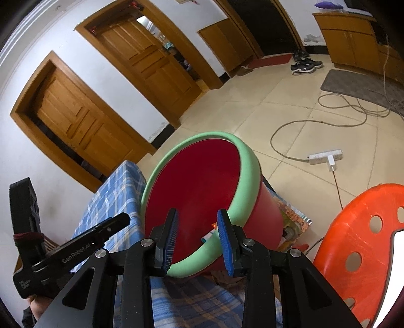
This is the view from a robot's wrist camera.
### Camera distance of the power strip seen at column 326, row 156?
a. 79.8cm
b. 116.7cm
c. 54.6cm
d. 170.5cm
c

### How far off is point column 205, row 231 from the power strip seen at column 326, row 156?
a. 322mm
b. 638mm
b

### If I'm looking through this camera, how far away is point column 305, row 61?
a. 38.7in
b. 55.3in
a

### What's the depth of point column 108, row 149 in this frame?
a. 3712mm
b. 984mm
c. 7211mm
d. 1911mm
d

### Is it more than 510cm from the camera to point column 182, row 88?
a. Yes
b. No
b

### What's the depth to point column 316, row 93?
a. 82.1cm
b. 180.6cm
a

